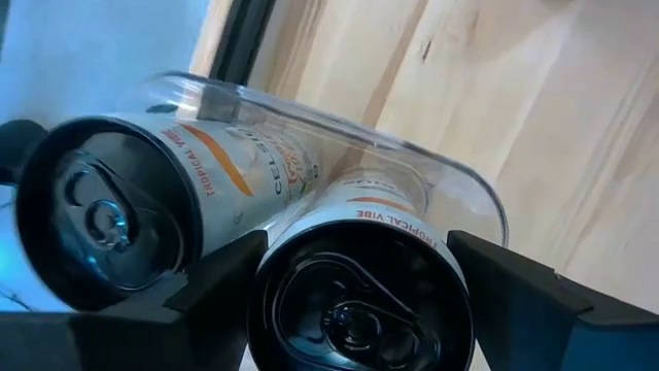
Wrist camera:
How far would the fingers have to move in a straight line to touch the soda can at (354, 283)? About 3.6 cm
